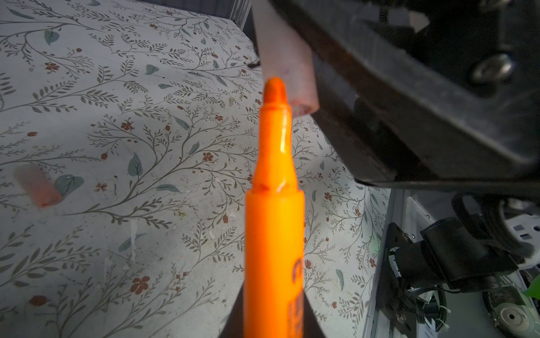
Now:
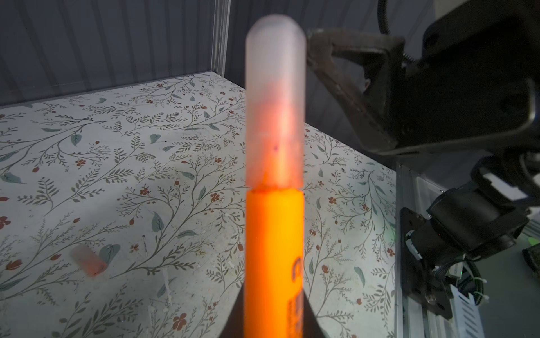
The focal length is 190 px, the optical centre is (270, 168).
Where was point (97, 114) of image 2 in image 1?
[85, 17]
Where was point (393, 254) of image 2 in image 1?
[374, 266]
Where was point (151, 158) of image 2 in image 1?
[142, 90]
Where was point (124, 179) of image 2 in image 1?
[105, 104]
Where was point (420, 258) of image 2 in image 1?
[399, 276]
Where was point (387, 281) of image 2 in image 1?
[364, 291]
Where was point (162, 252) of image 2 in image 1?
[135, 201]
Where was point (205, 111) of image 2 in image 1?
[215, 59]
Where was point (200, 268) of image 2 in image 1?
[175, 231]
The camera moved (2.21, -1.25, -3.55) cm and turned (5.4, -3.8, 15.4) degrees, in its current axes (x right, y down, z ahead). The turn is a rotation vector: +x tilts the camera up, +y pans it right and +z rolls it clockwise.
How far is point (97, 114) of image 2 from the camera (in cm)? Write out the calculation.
Match in image 1: (85, 17)
Lens distortion: small, but non-square pixels can throw off triangulation
Estimated depth: about 38.6 cm
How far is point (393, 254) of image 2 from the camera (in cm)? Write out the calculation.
Match in image 1: (374, 266)
Lens distortion: small, but non-square pixels can throw off triangulation
Estimated depth: about 34.1 cm
